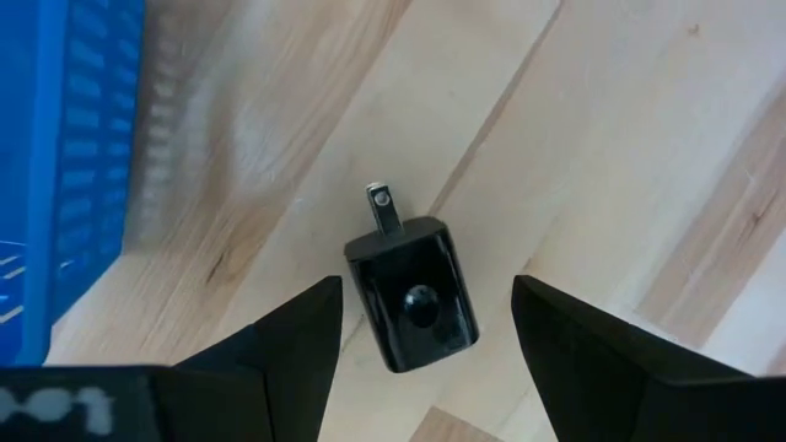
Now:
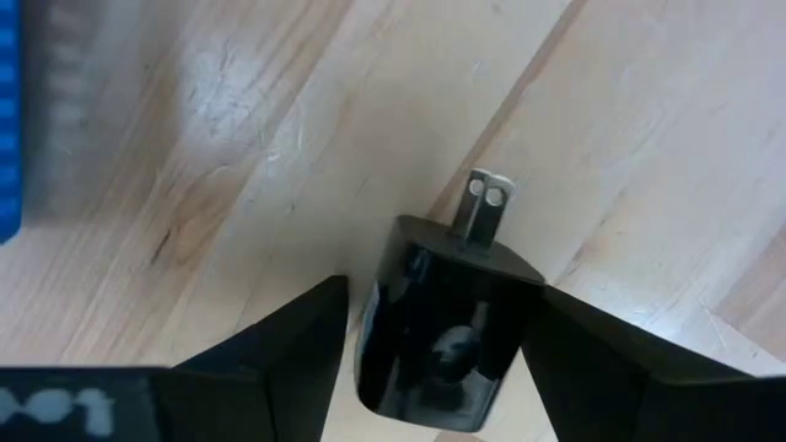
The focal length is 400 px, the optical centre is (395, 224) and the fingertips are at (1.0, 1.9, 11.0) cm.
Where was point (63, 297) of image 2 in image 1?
[142, 307]
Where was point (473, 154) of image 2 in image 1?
[443, 194]
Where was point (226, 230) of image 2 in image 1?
[264, 252]
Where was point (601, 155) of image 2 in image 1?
[539, 191]
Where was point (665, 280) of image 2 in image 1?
[594, 285]
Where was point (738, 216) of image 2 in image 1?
[642, 238]
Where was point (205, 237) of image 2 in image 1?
[249, 258]
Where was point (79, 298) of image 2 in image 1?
[154, 307]
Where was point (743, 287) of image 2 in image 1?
[655, 291]
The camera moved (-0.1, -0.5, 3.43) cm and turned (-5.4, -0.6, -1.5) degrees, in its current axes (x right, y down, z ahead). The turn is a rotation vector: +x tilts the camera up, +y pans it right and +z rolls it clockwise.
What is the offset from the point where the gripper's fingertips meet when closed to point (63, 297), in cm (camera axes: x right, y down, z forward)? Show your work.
Match in image 1: (142, 307)
Lens distortion: small
Without the rotation = (142, 307) rotated by (5.4, 0.6, 1.5) degrees = (150, 261)
Disparity in x = 150 − 63 = 87 px
Pixels from centre = 150 − 395 = -245 px
Depth = (focal length × move right − pixels from centre × move ahead) ÷ disparity = (400 × (-0.1) − (-245) × 3.43) ÷ 87 = (-40 − (-840.35)) ÷ 87 = 800.35 ÷ 87 = 9.2 cm
Right of the camera ≈ -7.8 cm
Down from the camera ≈ 1.7 cm
From the fingertips = (right, down, depth) − fingertips = (-7.8, 1.7, 9.2) − (1.0, 1.9, 11.0) = (-8.8, -0.2, -1.8) cm
Would closing now pinch that exact spot? no
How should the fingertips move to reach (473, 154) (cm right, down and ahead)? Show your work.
Match in image 1: (443, 194)
Lens distortion: small
Without the rotation = (443, 194) rotated by (5.4, 0.6, 1.5) degrees = (449, 157)
Disparity in x = 449 − 473 = -24 px
Pixels from centre = 449 − 395 = 54 px
Depth = (focal length × move right − pixels from centre × move ahead) ÷ disparity = (400 × (-0.1) − 54 × 3.43) ÷ (-24) = (-40 − 185.22) ÷ (-24) = -225.22 ÷ (-24) = 9.4 cm
Right of the camera = (x − centre x) × depth ÷ focal length = (473 − 395) × 9.4 ÷ 400 = 1.8 cm
Down from the camera = (y − centre y) × depth ÷ focal length = (154 − 224) × 9.4 ÷ 400 = -1.6 cm
From the fingertips = (right, down, depth) − fingertips = (1.8, -1.6, 9.4) − (1.0, 1.9, 11.0) = (0.8, -3.5, -1.6) cm
Would closing now pinch that exact spot? no
